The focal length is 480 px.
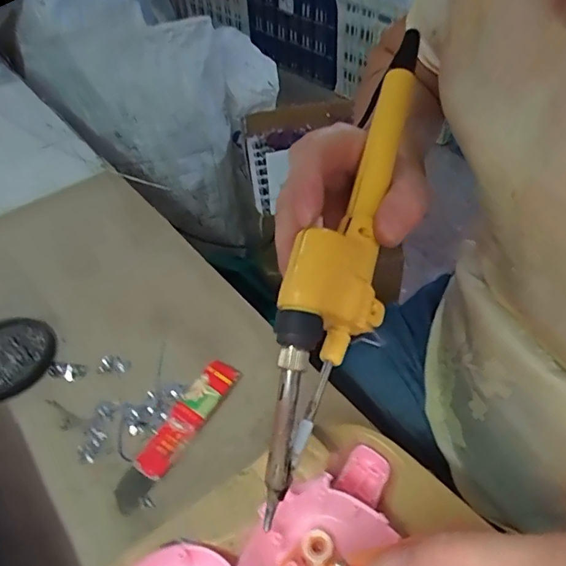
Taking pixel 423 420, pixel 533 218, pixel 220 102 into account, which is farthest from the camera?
pixel 220 102

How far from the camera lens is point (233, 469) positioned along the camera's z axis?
28.9 centimetres

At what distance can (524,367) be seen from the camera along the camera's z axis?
11.68 inches

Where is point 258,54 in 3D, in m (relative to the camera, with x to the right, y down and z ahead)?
(-0.044, -0.416, 0.880)

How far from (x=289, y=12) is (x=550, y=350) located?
1.56 meters

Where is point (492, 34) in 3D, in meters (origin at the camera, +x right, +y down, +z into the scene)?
(0.107, -0.127, 0.248)

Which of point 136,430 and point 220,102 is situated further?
point 220,102

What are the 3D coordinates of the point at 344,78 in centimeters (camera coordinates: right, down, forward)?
(20.9, -69.3, 163.7)

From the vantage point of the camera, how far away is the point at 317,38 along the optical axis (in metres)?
1.58

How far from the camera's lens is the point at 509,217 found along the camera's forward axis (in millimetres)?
249

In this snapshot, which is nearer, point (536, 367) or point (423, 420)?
point (536, 367)

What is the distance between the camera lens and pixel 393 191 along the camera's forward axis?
22.5cm

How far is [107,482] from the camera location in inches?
11.22

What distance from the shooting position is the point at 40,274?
0.39 meters

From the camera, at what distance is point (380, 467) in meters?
0.26

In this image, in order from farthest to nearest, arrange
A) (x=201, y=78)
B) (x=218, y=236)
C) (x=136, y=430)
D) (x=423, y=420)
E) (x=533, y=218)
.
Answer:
(x=218, y=236), (x=201, y=78), (x=423, y=420), (x=136, y=430), (x=533, y=218)

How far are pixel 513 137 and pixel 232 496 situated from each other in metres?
0.23

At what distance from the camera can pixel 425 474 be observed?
9.52 inches

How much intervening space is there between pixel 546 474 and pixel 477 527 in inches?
3.79

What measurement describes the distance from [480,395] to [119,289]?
294mm

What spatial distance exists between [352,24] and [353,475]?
1507 millimetres

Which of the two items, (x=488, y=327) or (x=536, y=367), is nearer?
(x=536, y=367)

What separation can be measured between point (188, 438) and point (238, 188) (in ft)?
2.47
